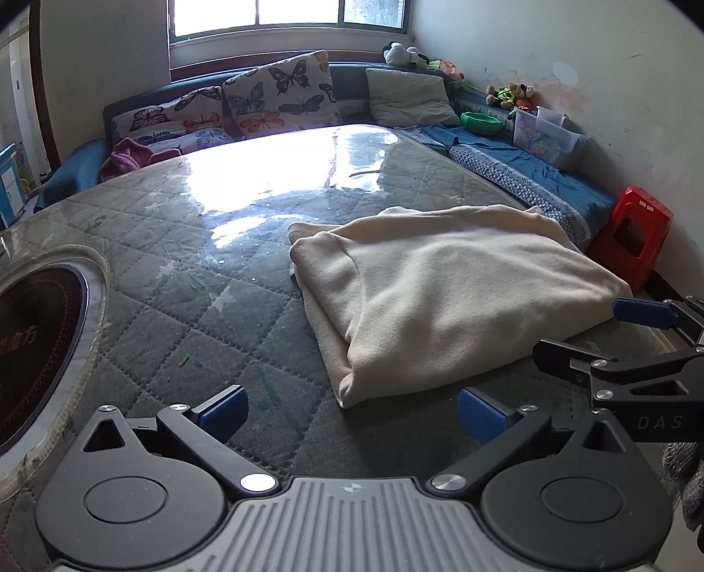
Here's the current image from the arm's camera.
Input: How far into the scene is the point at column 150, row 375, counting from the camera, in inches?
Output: 6.9 inches
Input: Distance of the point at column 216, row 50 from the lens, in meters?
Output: 1.645 meters
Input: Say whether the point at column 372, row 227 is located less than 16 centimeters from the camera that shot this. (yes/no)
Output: no
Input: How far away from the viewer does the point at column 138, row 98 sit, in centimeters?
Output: 115.9 centimeters
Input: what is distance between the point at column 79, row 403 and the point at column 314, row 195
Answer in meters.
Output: 0.298 meters
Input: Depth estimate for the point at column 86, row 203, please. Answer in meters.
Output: 0.348 meters
